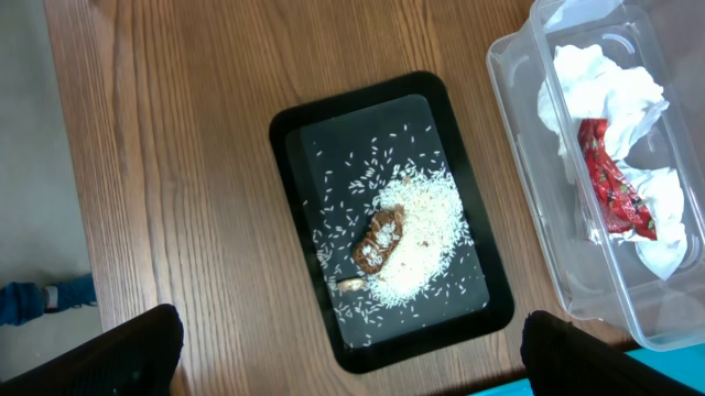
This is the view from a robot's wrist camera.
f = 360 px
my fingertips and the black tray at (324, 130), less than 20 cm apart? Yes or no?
No

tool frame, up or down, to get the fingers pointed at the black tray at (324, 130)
Down

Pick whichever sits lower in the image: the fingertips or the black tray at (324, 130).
The fingertips

